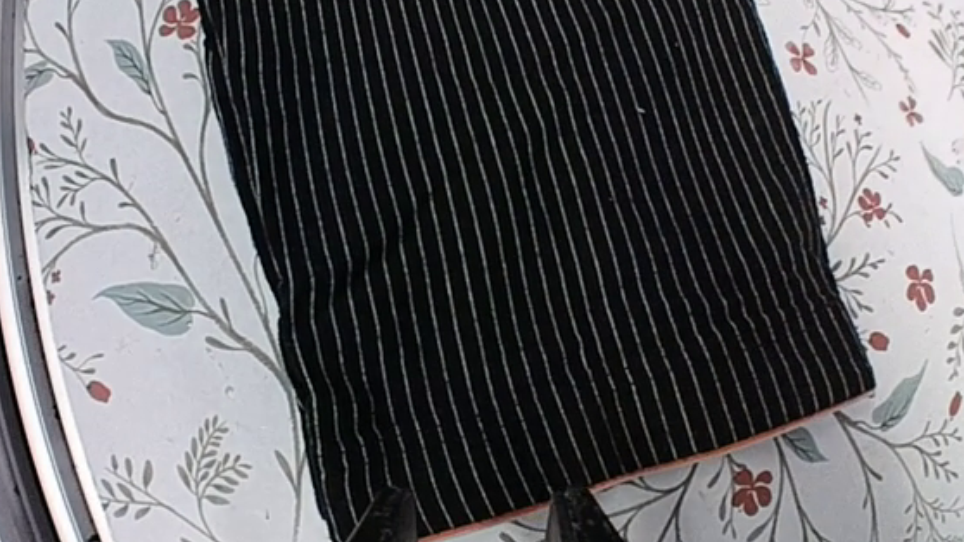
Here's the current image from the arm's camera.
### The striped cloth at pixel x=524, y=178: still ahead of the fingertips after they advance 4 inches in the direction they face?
No

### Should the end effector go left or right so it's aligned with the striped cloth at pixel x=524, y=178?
right

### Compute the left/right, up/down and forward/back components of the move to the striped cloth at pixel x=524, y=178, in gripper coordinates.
0.5 inches to the right, 1.1 inches up, 3.2 inches forward

